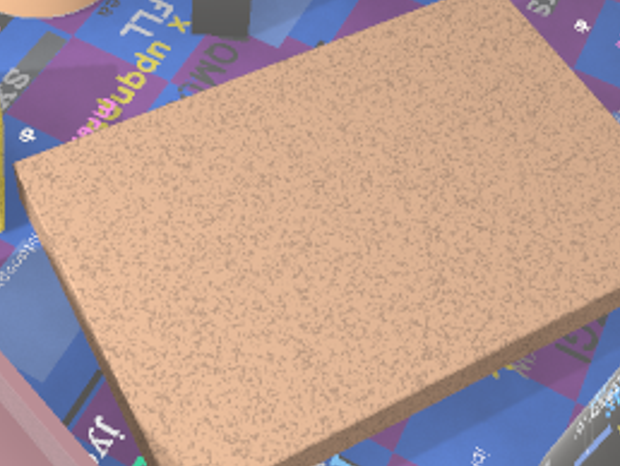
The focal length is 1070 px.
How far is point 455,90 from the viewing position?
1.591 feet

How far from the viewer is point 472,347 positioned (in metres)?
0.421

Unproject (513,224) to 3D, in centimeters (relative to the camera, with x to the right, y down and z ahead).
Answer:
(8.3, -0.4, 45.2)

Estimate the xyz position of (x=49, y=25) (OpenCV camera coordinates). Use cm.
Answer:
(-12.9, -10.3, 51.7)

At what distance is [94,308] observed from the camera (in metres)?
0.411

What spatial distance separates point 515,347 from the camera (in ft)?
1.421

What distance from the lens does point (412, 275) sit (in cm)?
43.4

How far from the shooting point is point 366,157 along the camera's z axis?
461 millimetres

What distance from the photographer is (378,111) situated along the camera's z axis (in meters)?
0.474

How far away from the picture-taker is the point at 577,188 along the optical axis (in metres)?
0.465

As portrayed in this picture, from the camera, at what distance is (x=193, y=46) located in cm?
52.0
